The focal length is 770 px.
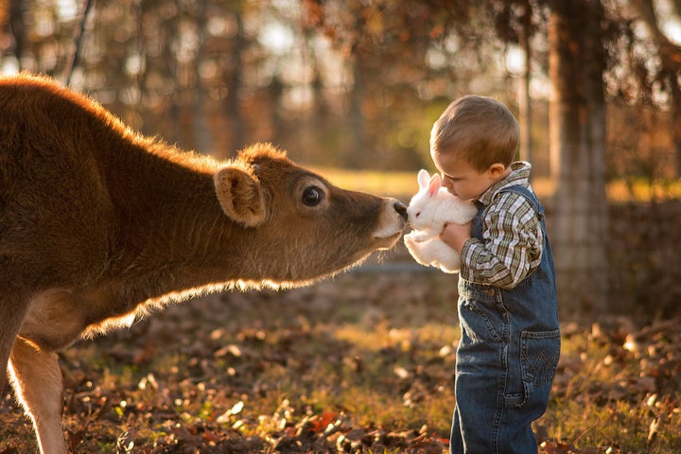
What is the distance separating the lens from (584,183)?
9.02 meters

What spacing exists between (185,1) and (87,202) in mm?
21270

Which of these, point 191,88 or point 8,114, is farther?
point 191,88

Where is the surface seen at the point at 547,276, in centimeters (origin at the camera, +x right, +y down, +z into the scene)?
(104, 25, 388)

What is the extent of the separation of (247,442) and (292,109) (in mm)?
40058

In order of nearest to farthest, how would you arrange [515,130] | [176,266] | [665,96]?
[515,130] < [176,266] < [665,96]

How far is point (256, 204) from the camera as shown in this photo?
14.8 feet

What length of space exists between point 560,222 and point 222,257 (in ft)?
18.7

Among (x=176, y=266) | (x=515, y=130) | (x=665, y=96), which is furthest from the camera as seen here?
(x=665, y=96)

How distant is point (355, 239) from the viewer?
15.9 ft

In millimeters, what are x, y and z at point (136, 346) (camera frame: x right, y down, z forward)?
(-2064, 1211, 7828)

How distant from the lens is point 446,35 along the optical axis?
8.67 metres

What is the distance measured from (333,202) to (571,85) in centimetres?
496

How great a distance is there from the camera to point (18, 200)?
3910 millimetres

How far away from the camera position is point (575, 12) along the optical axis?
8.40m

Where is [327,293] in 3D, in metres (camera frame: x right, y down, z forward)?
(-0.20, 1.04, 12.05)

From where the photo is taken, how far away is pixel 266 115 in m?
42.4

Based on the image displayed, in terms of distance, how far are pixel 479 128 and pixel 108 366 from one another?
4613 mm

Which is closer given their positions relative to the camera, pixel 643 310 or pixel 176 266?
pixel 176 266

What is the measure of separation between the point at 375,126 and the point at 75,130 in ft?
125

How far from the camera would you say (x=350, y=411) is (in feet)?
19.1

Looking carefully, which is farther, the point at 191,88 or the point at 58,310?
the point at 191,88

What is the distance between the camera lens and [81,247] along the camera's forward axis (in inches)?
158
